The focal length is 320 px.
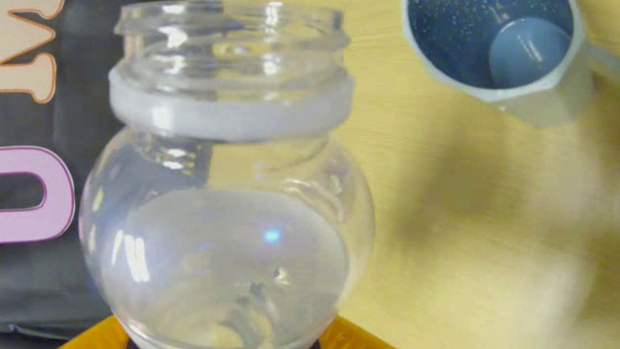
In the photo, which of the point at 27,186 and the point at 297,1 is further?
the point at 27,186

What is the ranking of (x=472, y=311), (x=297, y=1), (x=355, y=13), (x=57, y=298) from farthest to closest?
(x=57, y=298) → (x=297, y=1) → (x=355, y=13) → (x=472, y=311)

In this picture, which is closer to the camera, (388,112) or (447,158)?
(447,158)

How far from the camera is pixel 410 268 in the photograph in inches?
10.05

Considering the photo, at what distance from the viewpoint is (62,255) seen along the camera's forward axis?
1.875 ft

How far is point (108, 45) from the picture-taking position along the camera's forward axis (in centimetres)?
51.0

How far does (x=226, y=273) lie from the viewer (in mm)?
61

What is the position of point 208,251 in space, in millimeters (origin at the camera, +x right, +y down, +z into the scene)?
(-19, 18, 60)

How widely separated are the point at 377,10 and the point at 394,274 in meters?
0.271

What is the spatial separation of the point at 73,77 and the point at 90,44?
8.5cm

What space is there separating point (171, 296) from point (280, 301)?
0.078ft

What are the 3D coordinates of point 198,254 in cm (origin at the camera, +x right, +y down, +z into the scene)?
(-2.1, 1.8, 5.9)

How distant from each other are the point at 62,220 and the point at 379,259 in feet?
2.174

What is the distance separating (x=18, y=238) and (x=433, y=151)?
2.654 feet

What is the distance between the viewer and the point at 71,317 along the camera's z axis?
0.615 metres

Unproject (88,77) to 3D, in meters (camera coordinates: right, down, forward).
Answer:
(-0.427, -0.232, 0.506)

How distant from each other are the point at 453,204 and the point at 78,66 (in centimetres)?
67.3

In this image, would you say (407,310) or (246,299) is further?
(407,310)

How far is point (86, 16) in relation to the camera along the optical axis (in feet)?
1.508

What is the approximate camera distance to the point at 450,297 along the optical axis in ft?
0.726

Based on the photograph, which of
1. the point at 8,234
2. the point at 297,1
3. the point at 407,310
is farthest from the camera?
the point at 8,234

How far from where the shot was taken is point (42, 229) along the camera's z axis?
1.735 feet

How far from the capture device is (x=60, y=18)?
0.429 metres
